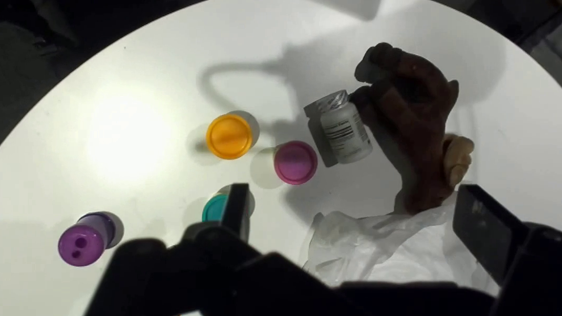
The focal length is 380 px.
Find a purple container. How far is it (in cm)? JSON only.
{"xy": [94, 234], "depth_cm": 39.9}
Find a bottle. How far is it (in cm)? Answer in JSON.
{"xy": [341, 122], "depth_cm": 45.9}
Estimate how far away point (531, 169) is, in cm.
55.0
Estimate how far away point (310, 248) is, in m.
0.49
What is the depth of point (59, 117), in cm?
44.1
